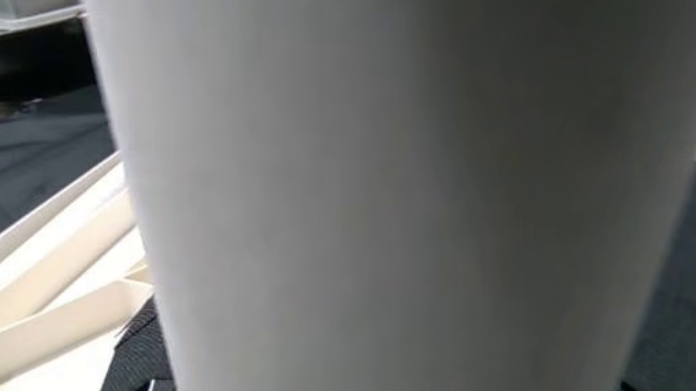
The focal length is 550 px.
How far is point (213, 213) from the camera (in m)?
0.048
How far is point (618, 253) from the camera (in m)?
0.048
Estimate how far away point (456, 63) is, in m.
0.038
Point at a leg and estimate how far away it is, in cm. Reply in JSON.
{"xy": [394, 170], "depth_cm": 4.2}
